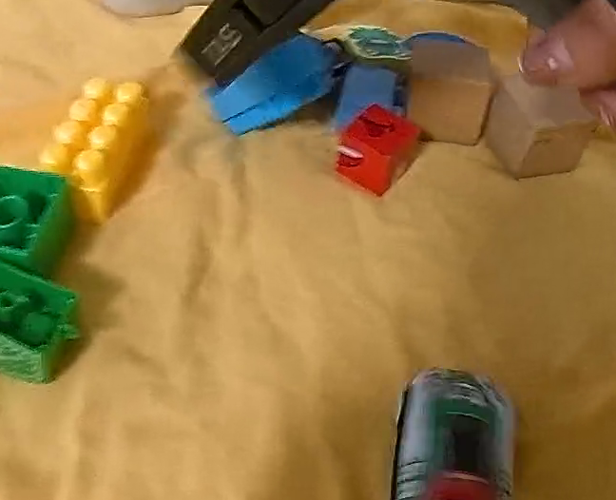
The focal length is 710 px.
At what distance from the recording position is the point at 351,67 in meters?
0.26

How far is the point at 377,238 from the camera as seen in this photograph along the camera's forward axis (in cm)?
22.3

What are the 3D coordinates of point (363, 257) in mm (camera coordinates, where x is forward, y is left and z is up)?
(217, -17, -2)

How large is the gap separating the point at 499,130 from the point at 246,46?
0.352ft

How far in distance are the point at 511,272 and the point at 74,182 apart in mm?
138

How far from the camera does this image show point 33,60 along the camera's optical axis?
0.28 meters

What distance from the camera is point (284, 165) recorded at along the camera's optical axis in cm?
24.1

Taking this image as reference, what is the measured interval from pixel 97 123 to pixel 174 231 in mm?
46

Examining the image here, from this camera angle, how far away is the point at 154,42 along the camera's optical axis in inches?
11.58

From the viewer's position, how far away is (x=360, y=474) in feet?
0.55

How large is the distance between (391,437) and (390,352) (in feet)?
0.09

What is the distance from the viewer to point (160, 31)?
30.0 centimetres

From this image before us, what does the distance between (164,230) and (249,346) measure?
0.05m

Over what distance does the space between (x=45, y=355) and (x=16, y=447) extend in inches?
0.96

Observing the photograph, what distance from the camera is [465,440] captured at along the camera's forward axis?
150 millimetres

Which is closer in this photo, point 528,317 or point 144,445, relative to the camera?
point 144,445

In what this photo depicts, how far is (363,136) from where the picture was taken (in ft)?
0.76

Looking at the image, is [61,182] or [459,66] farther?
[459,66]

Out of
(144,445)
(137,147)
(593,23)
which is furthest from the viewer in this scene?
(137,147)

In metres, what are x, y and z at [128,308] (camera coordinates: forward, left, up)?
(0.199, 0.051, -0.015)

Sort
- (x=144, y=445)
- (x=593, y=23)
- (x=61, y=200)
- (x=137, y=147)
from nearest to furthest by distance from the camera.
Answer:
(x=593, y=23) → (x=144, y=445) → (x=61, y=200) → (x=137, y=147)

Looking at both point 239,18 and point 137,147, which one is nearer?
point 239,18

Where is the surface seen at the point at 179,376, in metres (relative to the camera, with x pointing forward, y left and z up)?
(0.186, 0.035, -0.032)
